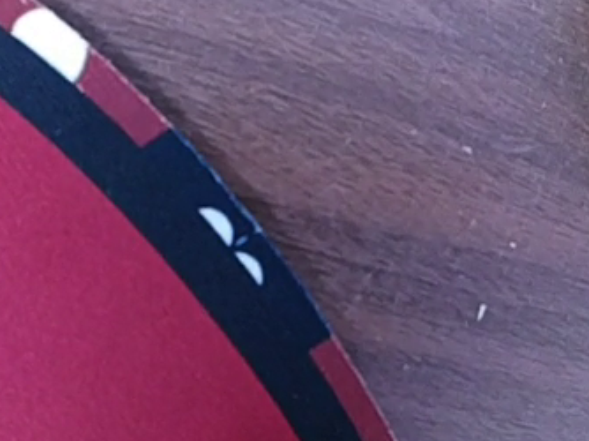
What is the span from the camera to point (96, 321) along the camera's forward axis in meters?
0.088

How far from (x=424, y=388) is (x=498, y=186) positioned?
3.8 centimetres

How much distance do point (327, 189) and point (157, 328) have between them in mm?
35

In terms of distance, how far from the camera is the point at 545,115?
0.103 metres

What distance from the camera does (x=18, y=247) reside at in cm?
8.6

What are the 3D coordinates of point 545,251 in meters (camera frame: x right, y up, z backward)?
(0.046, -0.005, -0.103)

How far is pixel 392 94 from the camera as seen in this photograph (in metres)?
0.098

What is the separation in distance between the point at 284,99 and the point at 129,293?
0.039 metres

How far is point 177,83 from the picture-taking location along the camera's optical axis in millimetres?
92

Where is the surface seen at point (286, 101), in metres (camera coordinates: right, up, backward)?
(-0.001, 0.019, -0.095)

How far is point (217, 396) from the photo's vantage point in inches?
3.57

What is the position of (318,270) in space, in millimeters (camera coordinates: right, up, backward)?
(4, -8, -96)

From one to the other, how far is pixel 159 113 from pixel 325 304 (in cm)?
4.0

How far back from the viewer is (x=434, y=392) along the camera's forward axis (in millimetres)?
99

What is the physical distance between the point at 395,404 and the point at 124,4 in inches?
3.17

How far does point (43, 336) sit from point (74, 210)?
0.020 metres

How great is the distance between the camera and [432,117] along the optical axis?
9.9 cm

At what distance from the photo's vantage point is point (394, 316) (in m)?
0.098
